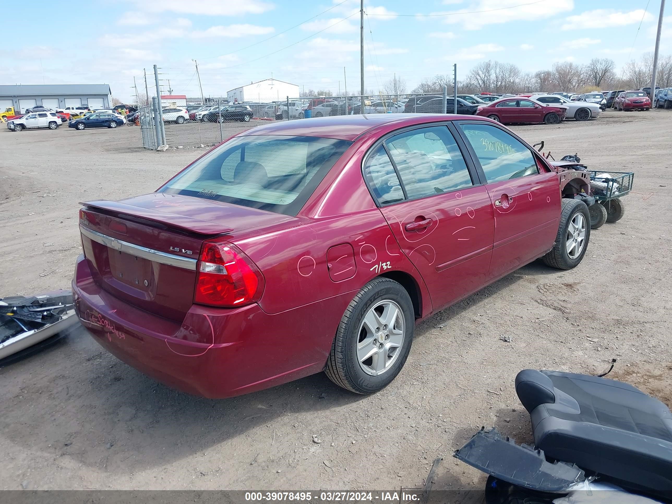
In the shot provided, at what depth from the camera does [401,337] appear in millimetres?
3311

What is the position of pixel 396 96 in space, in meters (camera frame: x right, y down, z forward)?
(2.37, -6.08, 20.22)

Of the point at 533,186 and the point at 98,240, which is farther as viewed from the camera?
the point at 533,186

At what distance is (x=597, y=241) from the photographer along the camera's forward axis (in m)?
6.35

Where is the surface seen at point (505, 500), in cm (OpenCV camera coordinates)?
(71, 104, 218)

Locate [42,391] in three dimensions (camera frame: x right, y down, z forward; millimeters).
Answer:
(-1913, 909, 3377)

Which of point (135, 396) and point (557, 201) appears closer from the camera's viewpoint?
point (135, 396)

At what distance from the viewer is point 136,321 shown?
2.75 metres

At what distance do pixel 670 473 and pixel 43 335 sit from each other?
3.93 m

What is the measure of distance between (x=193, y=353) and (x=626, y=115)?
34.7m

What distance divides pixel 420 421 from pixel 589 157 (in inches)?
496

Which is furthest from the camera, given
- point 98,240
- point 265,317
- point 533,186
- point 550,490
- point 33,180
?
point 33,180

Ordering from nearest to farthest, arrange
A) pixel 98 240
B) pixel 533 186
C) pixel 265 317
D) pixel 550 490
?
pixel 550 490, pixel 265 317, pixel 98 240, pixel 533 186

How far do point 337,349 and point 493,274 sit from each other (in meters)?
1.82

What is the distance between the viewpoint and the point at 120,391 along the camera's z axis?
3.37 metres

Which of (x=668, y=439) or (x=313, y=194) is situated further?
(x=313, y=194)

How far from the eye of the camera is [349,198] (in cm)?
304

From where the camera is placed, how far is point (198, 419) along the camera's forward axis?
10.1 ft

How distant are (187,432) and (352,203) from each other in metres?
1.62

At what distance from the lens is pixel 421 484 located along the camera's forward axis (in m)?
2.51

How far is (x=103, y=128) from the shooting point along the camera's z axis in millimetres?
43156

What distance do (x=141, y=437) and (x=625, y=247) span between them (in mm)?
5579

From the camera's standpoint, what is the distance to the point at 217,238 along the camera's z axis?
2475 mm
